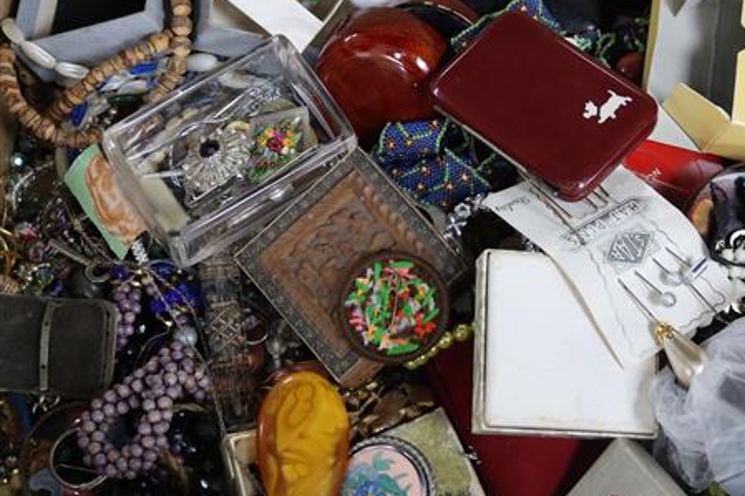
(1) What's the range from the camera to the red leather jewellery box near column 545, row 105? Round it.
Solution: 0.60 m
